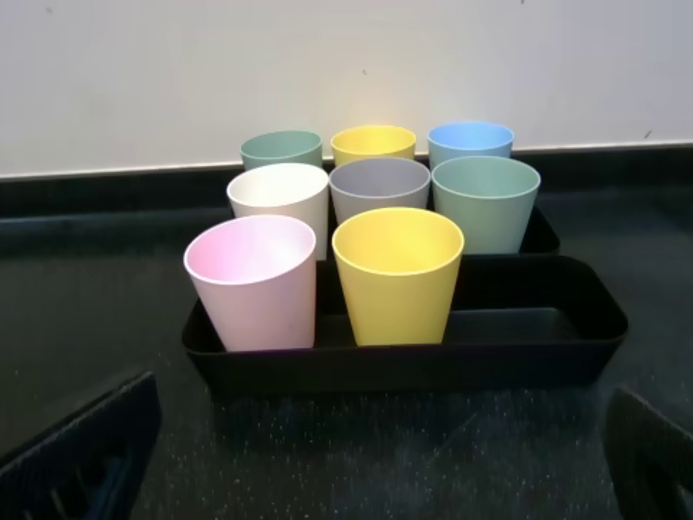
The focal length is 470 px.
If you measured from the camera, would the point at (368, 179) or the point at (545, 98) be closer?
the point at (368, 179)

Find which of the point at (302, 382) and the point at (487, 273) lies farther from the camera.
the point at (487, 273)

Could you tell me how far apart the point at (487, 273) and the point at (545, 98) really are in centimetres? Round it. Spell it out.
twenty-two centimetres

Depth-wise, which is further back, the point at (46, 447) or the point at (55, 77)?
the point at (55, 77)

